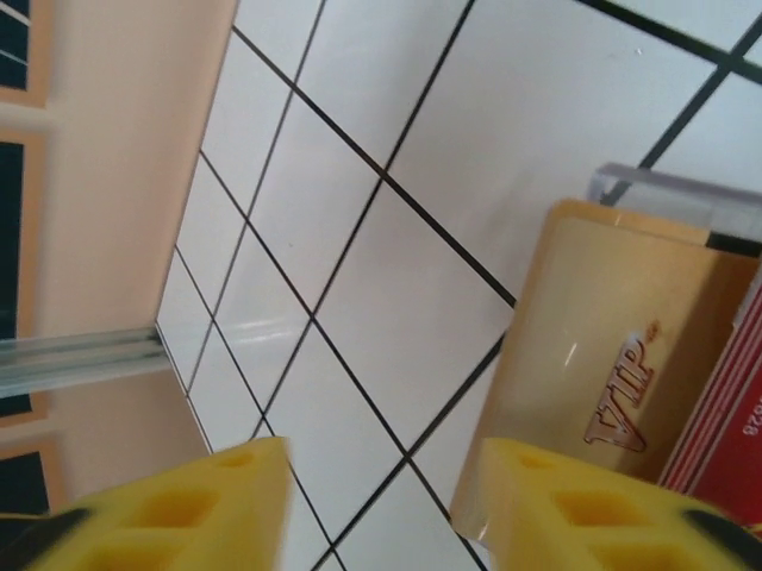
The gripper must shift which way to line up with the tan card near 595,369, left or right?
Right.
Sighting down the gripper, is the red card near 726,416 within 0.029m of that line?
Nope.
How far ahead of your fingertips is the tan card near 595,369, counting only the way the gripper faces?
16mm.
